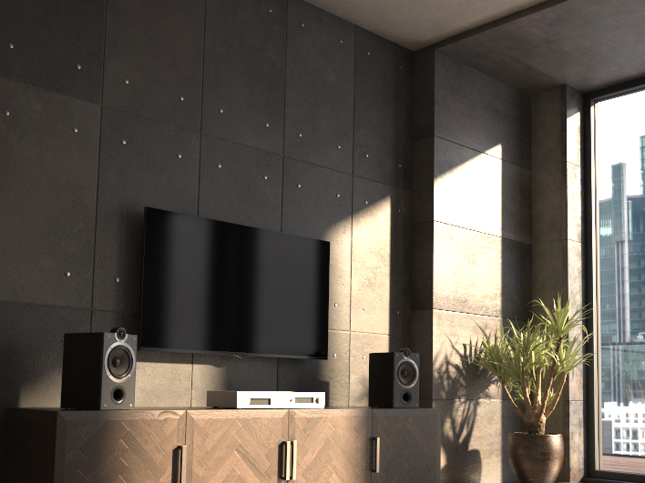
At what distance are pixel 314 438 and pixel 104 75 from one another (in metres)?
2.11

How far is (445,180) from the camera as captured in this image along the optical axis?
560 centimetres

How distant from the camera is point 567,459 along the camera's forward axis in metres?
5.70

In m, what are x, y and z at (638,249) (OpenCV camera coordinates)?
(2.33, 0.06, 5.88)

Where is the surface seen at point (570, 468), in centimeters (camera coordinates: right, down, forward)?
(180, 165, 568)

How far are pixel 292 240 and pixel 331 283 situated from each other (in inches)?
17.6

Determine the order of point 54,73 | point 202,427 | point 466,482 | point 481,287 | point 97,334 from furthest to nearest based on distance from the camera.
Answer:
point 481,287
point 466,482
point 54,73
point 202,427
point 97,334

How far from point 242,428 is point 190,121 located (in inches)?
67.2

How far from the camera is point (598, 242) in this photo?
20.1 ft

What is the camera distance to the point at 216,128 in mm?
4553

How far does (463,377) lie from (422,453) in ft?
3.28

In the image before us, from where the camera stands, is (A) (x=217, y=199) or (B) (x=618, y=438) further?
(B) (x=618, y=438)

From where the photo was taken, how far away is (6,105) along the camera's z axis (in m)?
3.76

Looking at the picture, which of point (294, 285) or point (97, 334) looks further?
point (294, 285)

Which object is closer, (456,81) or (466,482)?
(466,482)

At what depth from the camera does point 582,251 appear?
6.12m

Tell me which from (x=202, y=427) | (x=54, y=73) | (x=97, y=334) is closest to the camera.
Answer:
(x=97, y=334)

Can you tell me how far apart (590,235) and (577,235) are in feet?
0.42

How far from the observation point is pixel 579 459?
19.0ft

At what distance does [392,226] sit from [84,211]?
221cm

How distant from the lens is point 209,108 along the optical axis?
4.54 m

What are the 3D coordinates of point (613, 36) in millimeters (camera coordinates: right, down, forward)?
(1923, -1348, 5390)

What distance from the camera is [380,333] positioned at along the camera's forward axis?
5.25 meters
